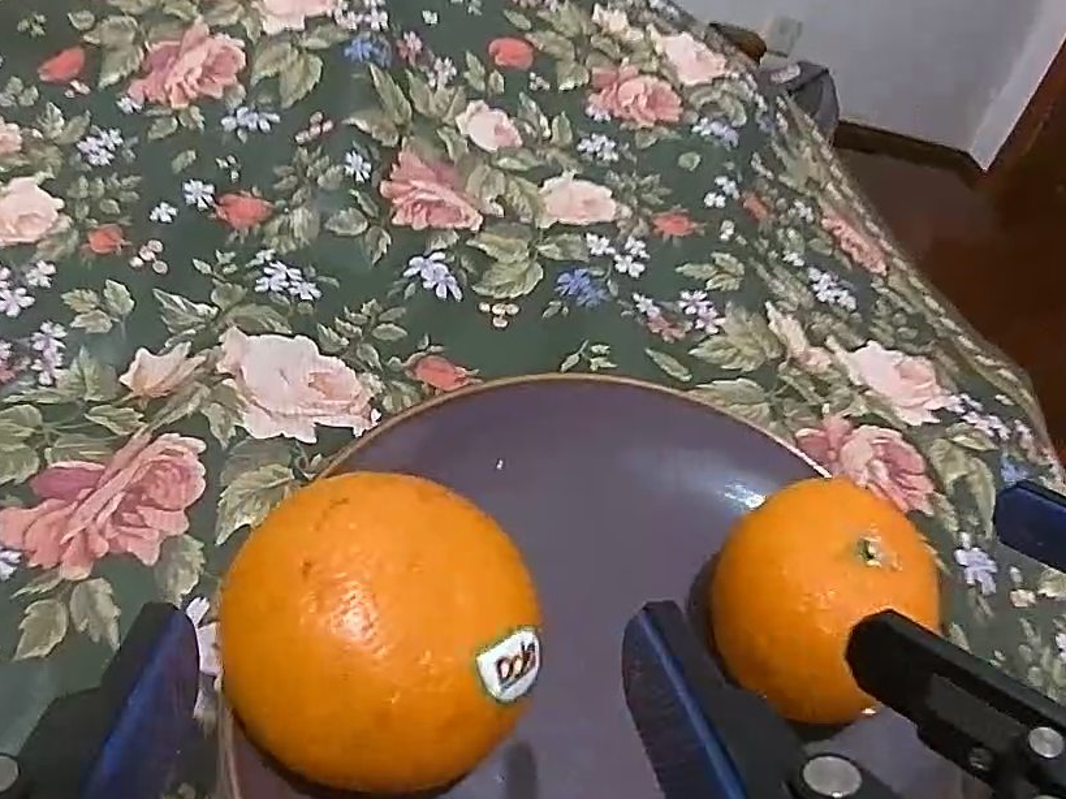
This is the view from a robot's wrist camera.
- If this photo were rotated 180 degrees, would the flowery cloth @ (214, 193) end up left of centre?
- no
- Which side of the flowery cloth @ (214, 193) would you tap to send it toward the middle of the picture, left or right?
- left
